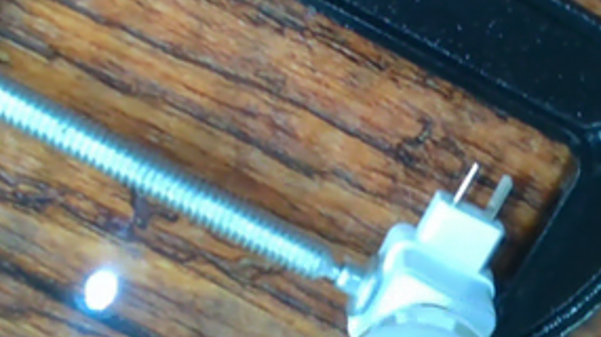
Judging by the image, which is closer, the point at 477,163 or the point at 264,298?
the point at 477,163

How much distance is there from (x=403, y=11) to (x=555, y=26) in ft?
0.172

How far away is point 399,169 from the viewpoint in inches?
13.85

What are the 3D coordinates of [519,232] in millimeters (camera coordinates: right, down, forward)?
(82, 25, 354)

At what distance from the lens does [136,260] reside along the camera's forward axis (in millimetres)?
374

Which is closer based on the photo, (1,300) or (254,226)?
(254,226)

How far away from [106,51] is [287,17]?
0.215 feet

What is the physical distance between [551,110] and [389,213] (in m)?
0.074

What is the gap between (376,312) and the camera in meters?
0.332

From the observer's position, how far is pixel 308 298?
0.372 metres

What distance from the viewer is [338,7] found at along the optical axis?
31.7 centimetres

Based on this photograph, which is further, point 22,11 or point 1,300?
point 1,300

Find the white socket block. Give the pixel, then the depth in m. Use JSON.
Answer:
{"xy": [441, 253], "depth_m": 0.340}

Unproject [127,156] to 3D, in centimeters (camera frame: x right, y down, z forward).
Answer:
(-5.9, -0.4, 34.0)

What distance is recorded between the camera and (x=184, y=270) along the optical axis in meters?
0.374

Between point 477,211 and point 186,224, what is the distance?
0.357 feet

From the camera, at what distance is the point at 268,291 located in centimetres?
37.3

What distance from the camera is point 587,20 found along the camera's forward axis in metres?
0.315
